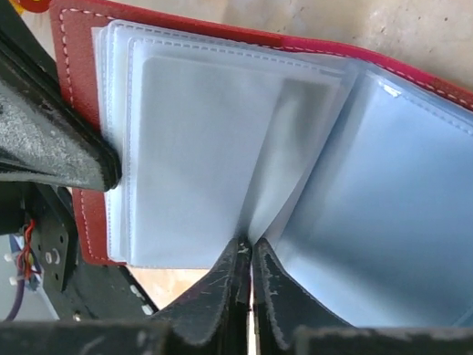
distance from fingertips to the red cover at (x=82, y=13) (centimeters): 9.2
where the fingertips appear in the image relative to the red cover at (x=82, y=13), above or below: below
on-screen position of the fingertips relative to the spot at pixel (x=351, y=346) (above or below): above
